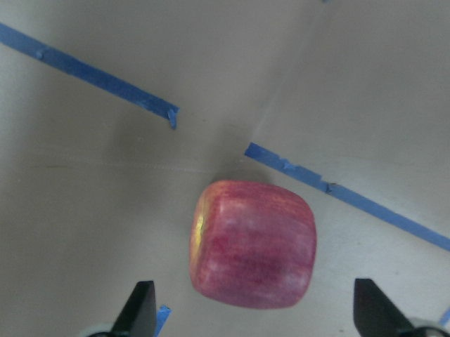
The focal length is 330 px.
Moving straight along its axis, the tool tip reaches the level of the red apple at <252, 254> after 1.1 in.
